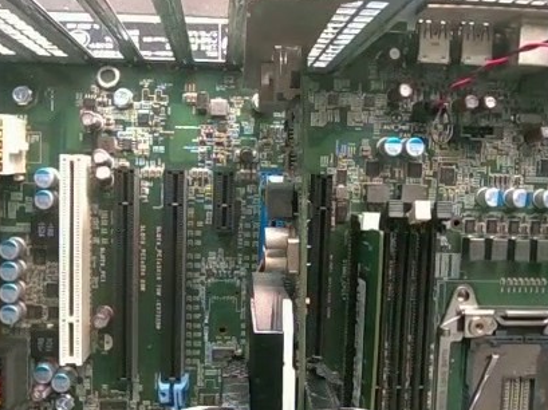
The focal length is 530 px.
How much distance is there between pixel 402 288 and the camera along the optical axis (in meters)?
0.233

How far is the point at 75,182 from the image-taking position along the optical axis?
0.210 metres

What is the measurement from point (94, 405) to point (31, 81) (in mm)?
142

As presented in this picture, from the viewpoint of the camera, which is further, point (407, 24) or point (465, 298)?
point (465, 298)

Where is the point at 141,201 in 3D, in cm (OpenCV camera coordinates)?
(-5.7, -0.1, 22.3)

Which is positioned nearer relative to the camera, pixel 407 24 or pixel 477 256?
pixel 407 24

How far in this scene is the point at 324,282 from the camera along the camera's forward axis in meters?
0.229

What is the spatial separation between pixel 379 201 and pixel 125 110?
4.55 inches

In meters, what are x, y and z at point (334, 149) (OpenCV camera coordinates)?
(0.026, -0.024, 0.231)

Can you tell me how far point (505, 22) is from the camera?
212 mm

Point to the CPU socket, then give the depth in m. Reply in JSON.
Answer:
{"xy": [519, 355], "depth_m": 0.242}

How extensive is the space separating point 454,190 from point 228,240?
0.102 meters

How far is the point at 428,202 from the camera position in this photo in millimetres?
218

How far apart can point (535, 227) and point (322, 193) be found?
0.324ft

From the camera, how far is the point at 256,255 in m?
0.230

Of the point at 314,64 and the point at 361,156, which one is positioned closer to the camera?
the point at 314,64

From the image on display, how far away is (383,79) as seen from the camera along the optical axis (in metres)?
0.231

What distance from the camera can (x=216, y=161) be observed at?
226mm

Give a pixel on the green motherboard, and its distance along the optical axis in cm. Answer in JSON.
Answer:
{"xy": [211, 286], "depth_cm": 22.8}

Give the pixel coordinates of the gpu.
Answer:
[272, 347]
